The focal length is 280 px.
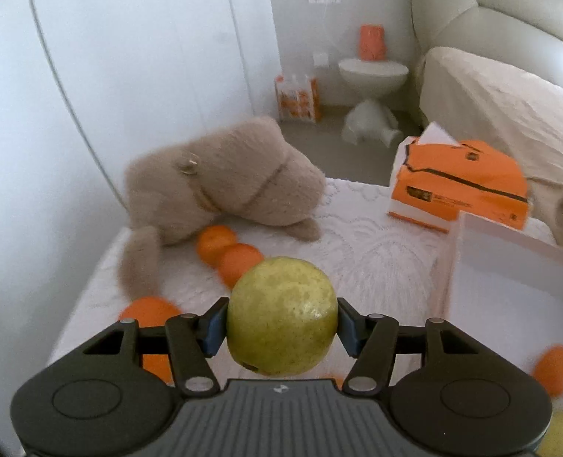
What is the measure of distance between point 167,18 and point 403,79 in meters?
1.004

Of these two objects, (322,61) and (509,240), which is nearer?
(509,240)

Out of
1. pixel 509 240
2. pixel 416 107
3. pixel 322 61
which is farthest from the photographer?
pixel 322 61

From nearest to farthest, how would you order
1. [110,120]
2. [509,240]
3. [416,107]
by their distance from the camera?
1. [509,240]
2. [110,120]
3. [416,107]

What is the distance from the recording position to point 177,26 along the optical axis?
1.976 feet

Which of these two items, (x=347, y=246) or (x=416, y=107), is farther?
(x=416, y=107)

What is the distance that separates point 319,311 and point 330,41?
1.527 meters

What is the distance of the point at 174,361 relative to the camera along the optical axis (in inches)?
2.44

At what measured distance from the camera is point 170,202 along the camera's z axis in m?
0.240

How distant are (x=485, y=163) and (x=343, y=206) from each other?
0.543 ft

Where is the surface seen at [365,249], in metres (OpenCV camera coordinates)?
(0.083, 0.021, 0.266)

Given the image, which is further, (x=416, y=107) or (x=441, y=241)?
(x=416, y=107)

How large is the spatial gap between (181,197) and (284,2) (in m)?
1.451

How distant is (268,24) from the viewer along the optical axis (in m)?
1.142

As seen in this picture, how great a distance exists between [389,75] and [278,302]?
123.9 centimetres

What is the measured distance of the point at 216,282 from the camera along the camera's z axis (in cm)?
26.3

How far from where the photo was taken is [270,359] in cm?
10.0

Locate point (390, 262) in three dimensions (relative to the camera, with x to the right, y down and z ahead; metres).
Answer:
(0.106, 0.032, 0.253)

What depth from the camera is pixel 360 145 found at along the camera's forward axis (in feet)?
4.190

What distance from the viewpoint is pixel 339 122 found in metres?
1.447

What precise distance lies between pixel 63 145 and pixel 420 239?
60.5 cm

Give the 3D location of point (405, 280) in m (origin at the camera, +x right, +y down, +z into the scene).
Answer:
(0.116, 0.048, 0.237)

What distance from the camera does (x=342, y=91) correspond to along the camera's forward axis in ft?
4.625
